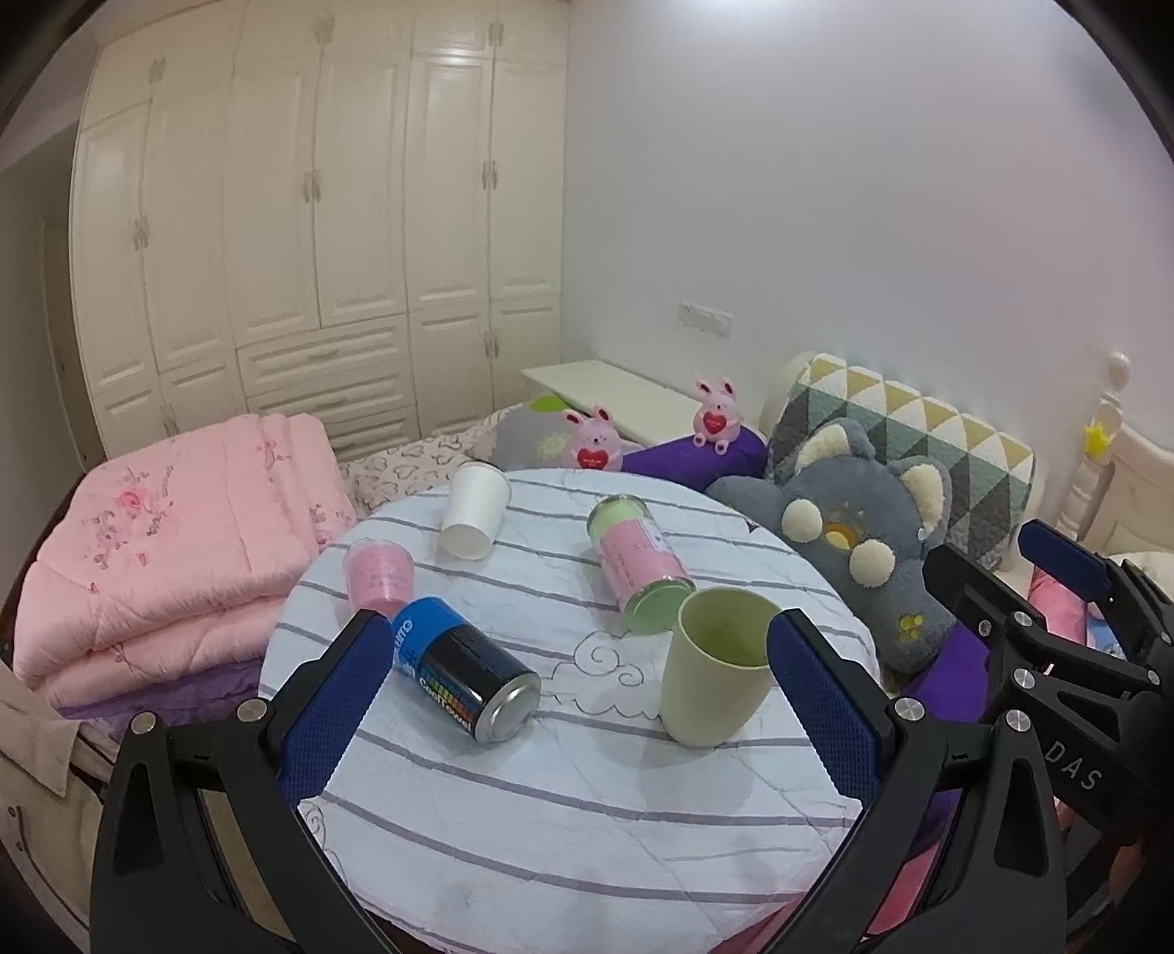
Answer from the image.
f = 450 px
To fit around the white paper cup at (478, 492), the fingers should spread 59 mm.
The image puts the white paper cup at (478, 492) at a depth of 464 mm.
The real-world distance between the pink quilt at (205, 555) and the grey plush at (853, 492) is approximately 1287 mm.
